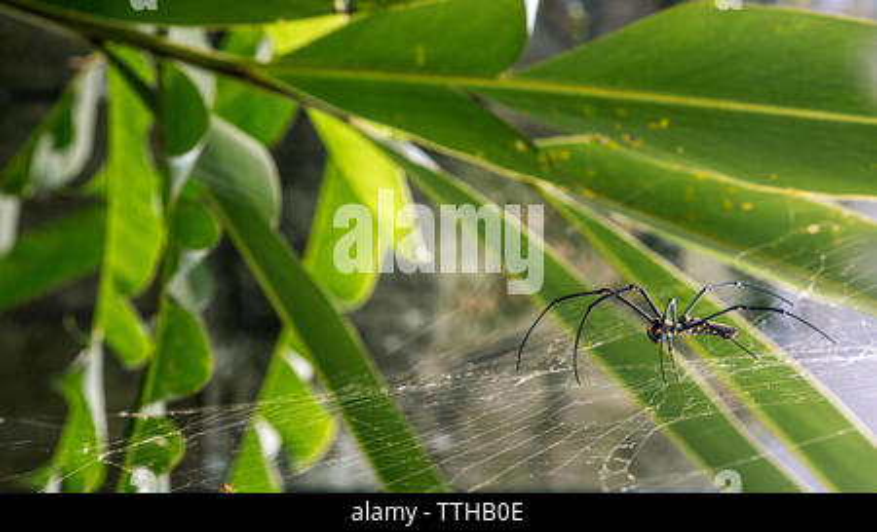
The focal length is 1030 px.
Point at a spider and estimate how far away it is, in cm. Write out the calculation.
Position in the image: (667, 320)
Edge pixels: (527, 332), (823, 332)
Span in pixels = 823 - 527 = 296 px
True span ≈ 13.5 cm
Depth = focal length * true span / span in pixels = 1030 * 13.5 / 296 = 47.0 cm
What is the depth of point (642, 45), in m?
0.522
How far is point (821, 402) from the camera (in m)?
0.490
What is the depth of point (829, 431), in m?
0.497
